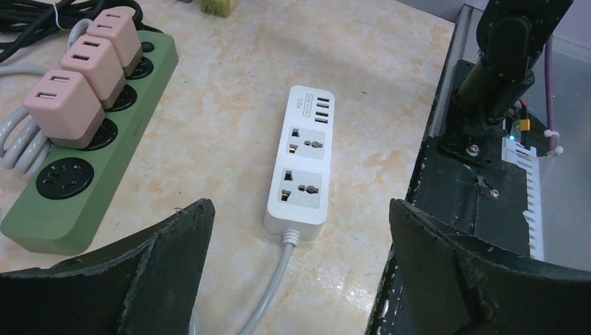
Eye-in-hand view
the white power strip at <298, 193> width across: 5 cm
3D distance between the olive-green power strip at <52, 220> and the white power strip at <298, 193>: 17 cm
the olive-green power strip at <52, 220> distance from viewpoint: 20 cm
